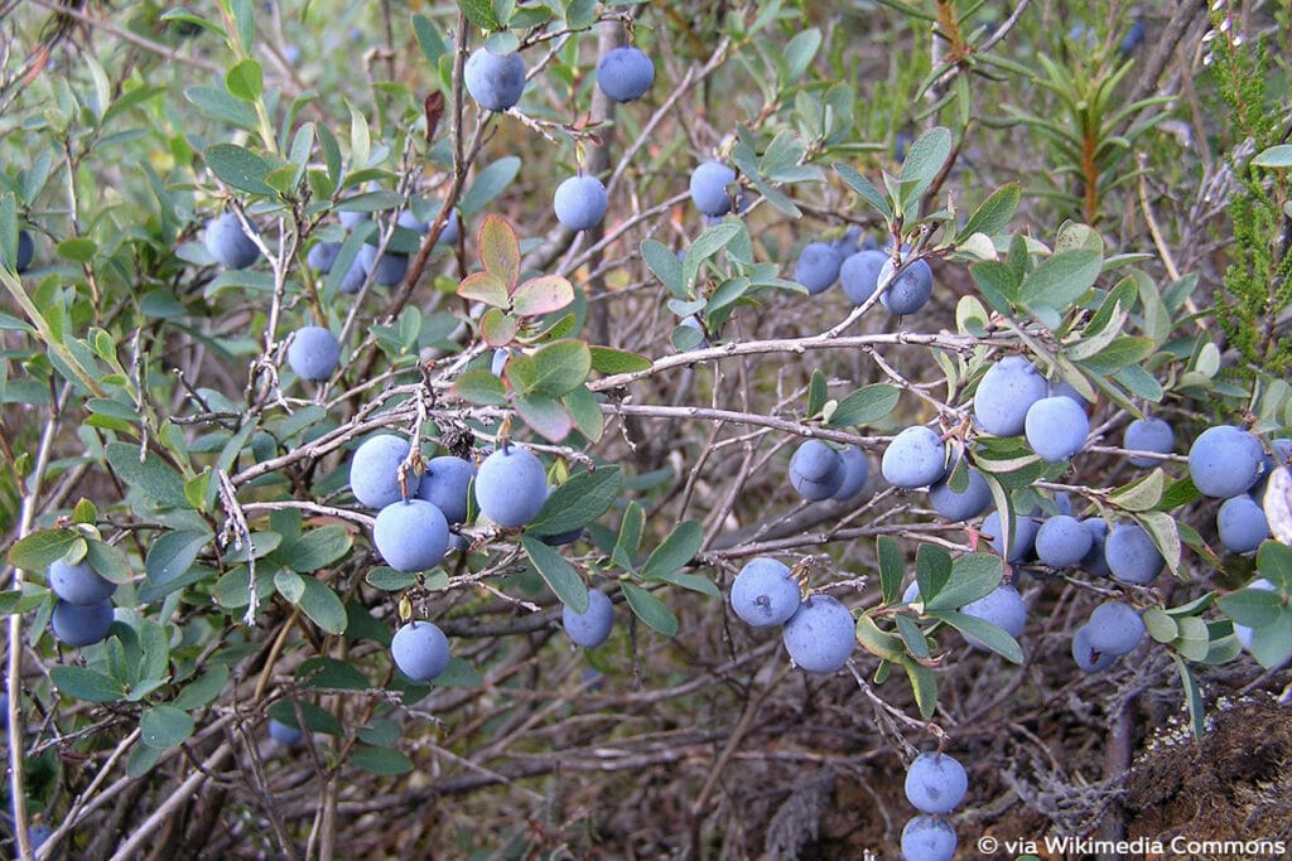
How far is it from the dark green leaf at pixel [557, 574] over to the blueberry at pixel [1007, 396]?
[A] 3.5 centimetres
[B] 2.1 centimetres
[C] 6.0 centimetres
[C]
